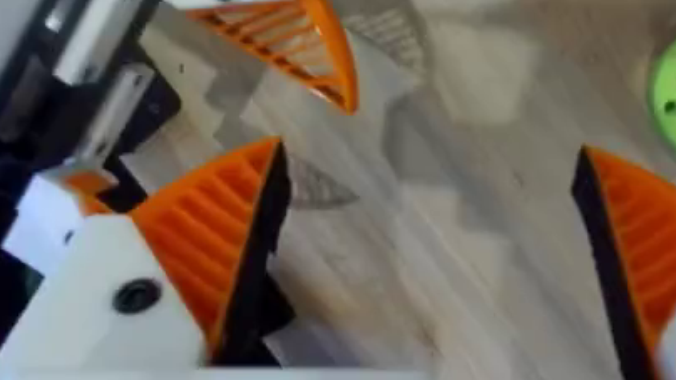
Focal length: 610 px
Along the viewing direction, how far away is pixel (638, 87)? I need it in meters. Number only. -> 0.363
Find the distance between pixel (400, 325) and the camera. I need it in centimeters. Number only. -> 45.3
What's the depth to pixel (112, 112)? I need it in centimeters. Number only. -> 29.2
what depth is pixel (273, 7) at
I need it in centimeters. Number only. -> 25.0
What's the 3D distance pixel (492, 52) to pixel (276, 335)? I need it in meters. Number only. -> 0.267
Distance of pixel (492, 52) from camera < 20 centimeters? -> nope
